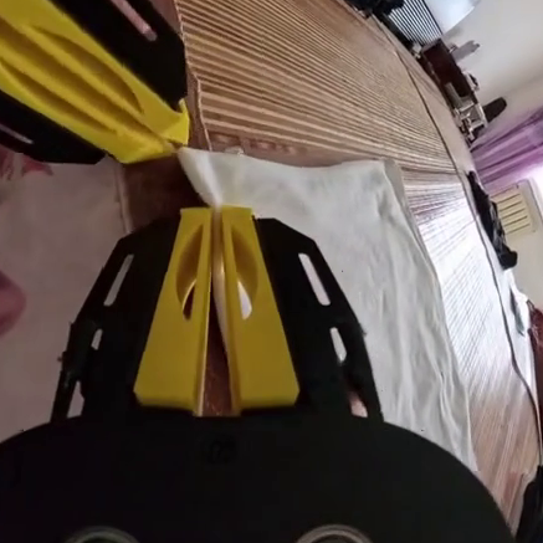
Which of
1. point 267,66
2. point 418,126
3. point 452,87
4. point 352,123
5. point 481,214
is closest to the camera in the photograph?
point 267,66

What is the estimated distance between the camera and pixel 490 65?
8.942ft

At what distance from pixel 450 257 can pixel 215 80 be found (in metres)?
0.660

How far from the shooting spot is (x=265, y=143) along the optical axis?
0.311 meters

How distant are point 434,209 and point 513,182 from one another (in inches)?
159.11

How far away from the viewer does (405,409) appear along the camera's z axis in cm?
39.8

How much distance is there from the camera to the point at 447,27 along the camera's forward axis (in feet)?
6.181

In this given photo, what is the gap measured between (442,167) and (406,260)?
0.670m

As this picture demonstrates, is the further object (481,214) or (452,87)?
(452,87)

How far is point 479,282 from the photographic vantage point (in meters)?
0.919

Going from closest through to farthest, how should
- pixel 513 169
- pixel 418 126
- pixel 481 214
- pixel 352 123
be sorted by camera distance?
pixel 352 123
pixel 418 126
pixel 481 214
pixel 513 169

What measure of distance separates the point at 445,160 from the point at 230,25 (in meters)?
0.993

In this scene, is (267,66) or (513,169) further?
(513,169)

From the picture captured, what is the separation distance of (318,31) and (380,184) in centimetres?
31.9

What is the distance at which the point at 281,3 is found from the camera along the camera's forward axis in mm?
456

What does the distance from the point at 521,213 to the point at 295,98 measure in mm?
4674

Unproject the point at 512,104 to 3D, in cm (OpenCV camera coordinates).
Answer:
(308.2, -179.2, 346.2)

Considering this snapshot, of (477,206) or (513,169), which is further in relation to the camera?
(513,169)

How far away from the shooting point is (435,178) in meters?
0.857

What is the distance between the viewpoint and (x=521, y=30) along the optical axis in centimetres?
220.4

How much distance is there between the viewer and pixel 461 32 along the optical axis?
6.867 feet

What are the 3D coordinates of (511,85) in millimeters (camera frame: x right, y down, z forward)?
(3018, -1980, 3304)

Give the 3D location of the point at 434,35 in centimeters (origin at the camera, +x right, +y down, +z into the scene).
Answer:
(120.2, -151.9, 191.0)
